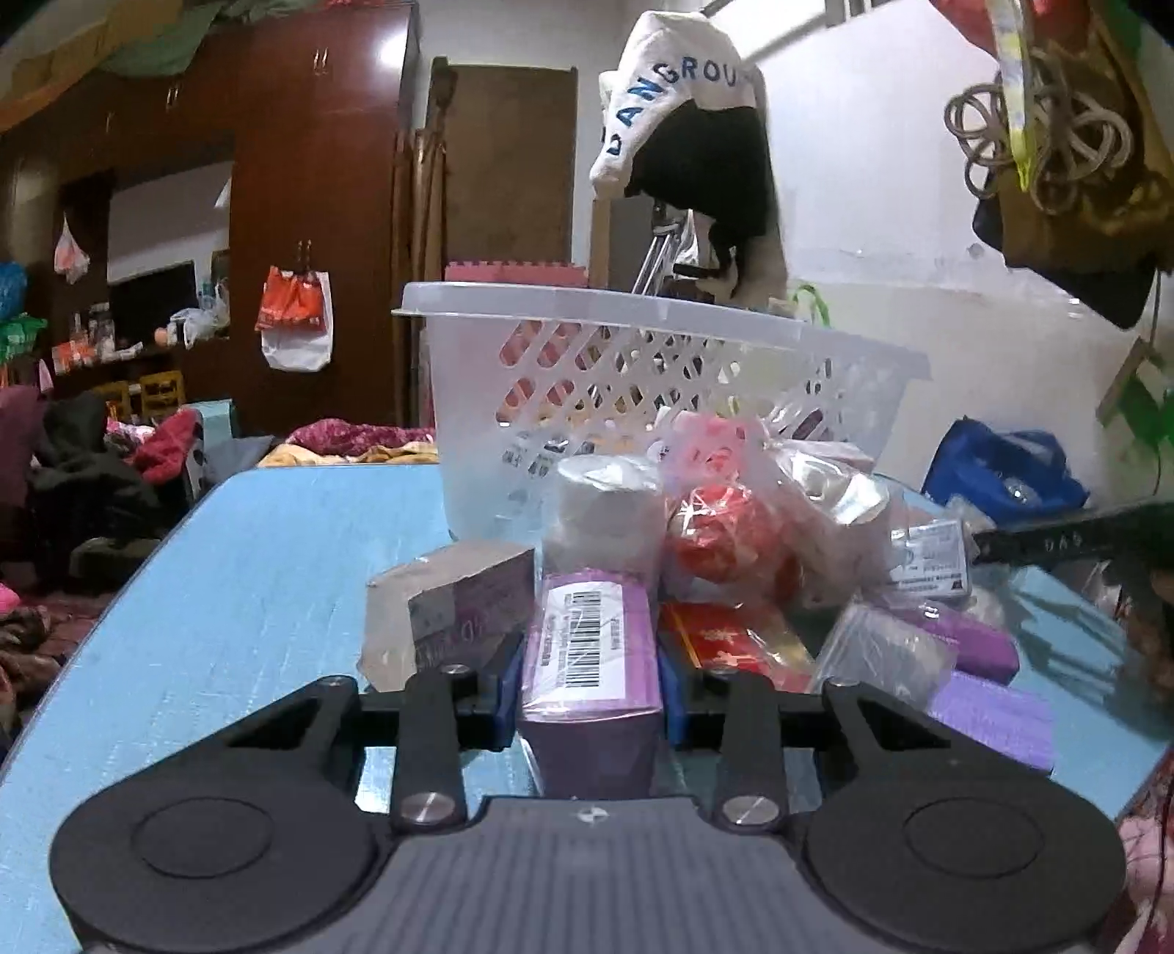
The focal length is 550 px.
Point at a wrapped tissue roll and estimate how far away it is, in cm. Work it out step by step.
Pixel: (605, 505)
Edges: (544, 509), (665, 523)
Span in pixels = √((665 - 544)² + (523 - 509)²) = 122 px
Physical span ≈ 4.1 cm
Distance = focal length · physical span / span in pixels = 550 · 4.1 / 122 = 18.5 cm
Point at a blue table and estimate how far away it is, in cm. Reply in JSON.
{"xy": [279, 558], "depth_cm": 24.5}
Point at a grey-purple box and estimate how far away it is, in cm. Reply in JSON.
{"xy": [447, 602], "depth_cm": 16.4}
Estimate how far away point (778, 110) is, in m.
1.083
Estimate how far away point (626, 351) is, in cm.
23.2
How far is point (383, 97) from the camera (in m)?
1.709
